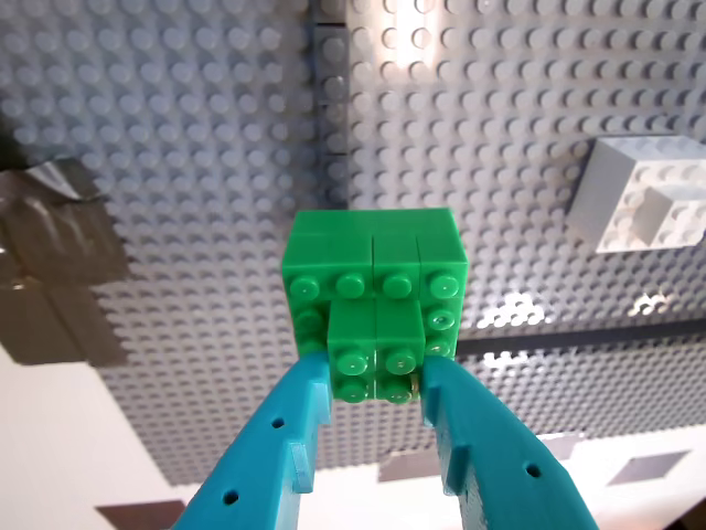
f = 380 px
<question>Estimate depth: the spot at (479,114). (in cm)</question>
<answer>11.2 centimetres</answer>
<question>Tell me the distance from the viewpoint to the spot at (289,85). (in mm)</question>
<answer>103 millimetres</answer>
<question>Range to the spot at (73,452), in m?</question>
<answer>0.202 metres</answer>
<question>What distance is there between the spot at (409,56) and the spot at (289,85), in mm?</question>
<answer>32 millimetres</answer>
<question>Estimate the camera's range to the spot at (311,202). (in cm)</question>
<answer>12.3 centimetres</answer>
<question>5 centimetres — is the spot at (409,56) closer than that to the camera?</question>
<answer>No</answer>
